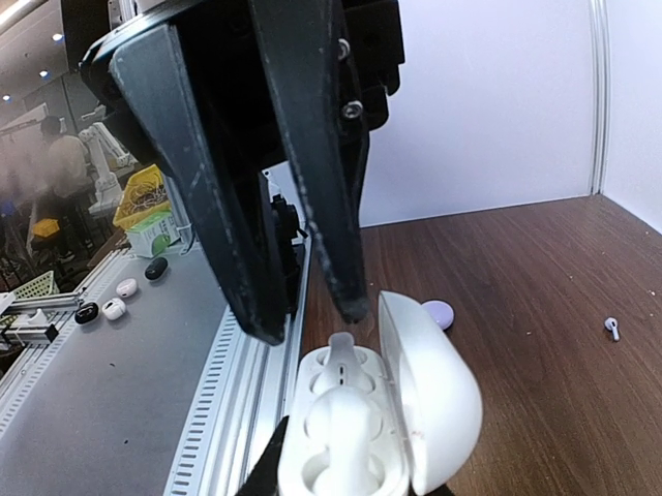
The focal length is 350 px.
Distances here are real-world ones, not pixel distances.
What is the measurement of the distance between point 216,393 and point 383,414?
375 mm

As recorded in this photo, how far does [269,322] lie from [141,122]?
49 millimetres

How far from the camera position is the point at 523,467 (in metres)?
0.240

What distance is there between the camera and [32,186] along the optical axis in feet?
7.345

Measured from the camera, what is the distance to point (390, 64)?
107 millimetres

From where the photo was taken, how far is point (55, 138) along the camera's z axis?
2.371 meters

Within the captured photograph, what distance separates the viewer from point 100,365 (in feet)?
1.440

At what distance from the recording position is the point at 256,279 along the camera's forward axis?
62 millimetres

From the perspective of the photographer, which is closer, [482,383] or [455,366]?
[455,366]

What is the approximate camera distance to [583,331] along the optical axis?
36.0cm

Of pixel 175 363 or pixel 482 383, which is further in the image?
pixel 175 363

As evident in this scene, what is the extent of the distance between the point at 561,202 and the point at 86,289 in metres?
1.100

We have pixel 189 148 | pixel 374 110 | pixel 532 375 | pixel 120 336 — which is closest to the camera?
pixel 189 148

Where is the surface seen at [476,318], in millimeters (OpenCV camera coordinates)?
(183, 96, 427)

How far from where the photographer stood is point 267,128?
11.2 cm

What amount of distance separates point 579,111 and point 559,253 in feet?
1.332

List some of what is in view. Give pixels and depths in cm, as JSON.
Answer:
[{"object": "open case", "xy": [437, 405], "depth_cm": 6.3}, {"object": "white bud", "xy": [336, 430], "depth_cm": 6.2}]

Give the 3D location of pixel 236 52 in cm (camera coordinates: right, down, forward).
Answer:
(-2.8, -5.4, 8.4)
